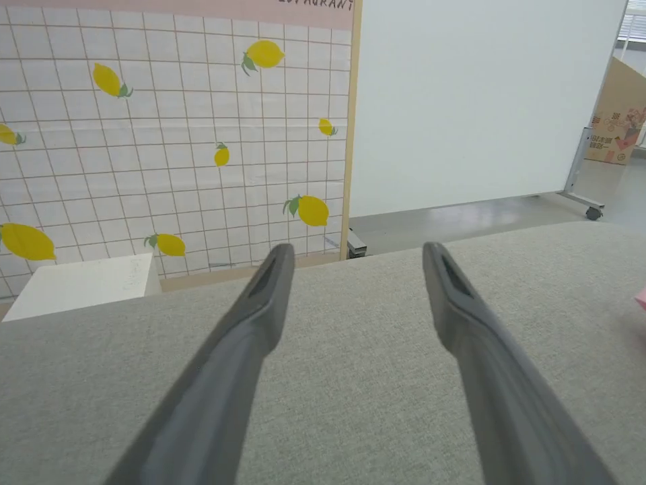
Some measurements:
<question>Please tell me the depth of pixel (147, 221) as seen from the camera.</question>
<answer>72.0 centimeters.</answer>
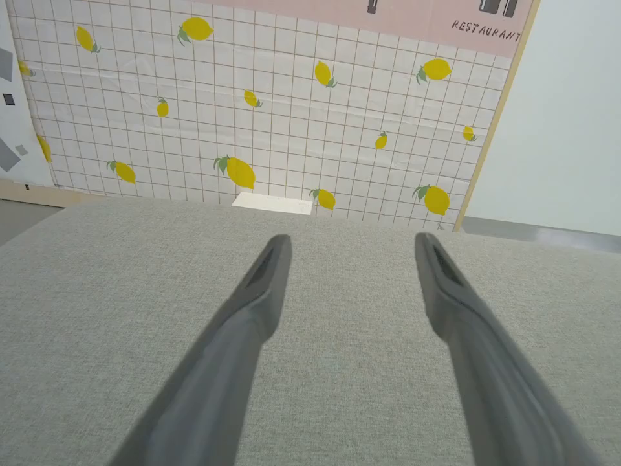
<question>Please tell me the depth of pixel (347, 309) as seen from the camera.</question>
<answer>28.1 centimeters.</answer>
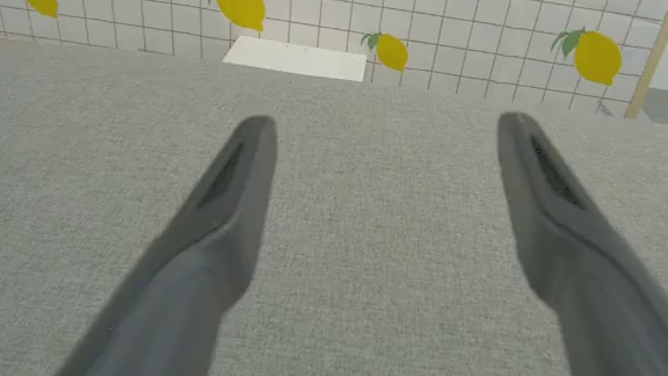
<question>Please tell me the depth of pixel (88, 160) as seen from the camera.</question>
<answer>31.7 centimeters.</answer>
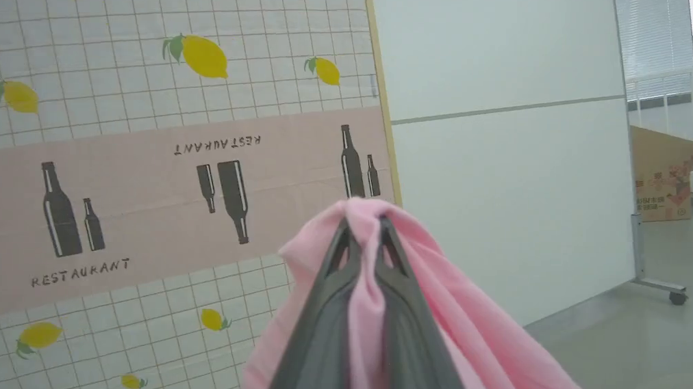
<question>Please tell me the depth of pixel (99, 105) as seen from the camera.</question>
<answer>62.8 centimeters.</answer>
